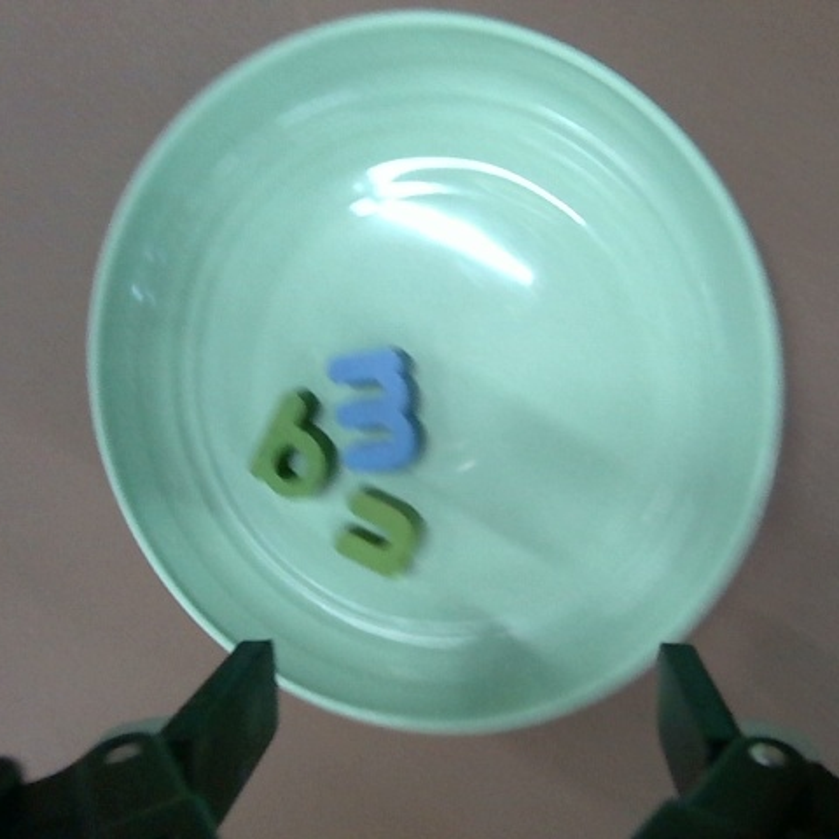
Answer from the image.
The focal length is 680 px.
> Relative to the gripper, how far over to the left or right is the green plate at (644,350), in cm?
4.9 cm to the right
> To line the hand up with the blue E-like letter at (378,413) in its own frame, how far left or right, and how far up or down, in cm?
3.0 cm to the left, 6.2 cm up
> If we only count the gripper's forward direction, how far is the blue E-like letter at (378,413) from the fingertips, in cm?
5.0 cm
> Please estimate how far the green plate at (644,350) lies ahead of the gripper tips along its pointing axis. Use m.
0.037 m
